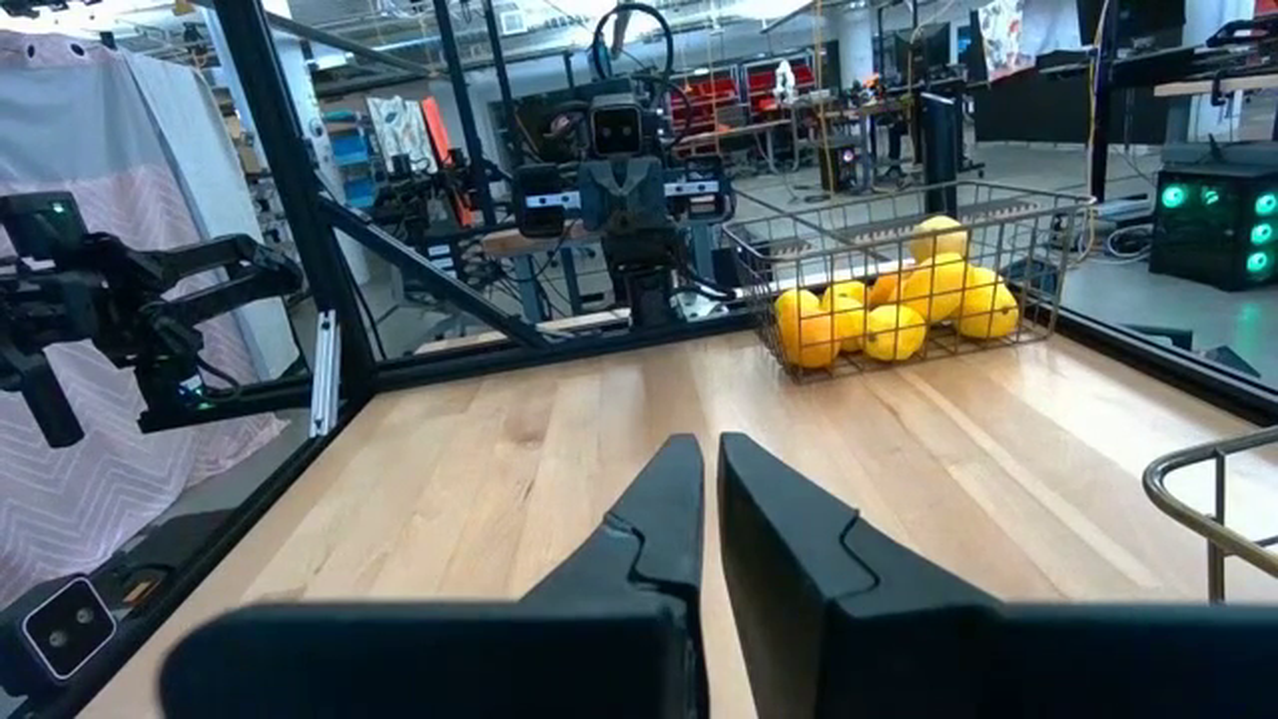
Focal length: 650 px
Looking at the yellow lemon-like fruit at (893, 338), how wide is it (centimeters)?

About 5 centimeters

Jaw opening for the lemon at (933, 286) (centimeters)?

About 5 centimeters

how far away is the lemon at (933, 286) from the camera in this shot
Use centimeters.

About 60 centimeters

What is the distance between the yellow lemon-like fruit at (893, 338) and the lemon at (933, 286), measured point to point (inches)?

About 3 inches

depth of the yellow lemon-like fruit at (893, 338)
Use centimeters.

About 58 centimeters

